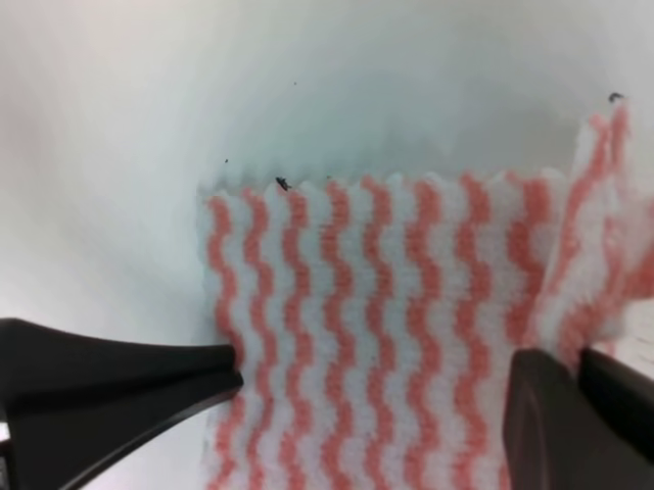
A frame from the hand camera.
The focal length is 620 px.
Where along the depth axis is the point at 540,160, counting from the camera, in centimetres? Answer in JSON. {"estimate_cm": 17.5}
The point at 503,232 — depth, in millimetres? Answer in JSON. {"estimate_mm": 150}
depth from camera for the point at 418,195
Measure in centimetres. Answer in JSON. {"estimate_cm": 15.7}
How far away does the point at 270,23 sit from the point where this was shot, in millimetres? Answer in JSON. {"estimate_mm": 210}
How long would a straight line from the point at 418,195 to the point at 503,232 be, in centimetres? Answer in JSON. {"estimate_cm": 2.3}
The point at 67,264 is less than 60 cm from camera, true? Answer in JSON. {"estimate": true}
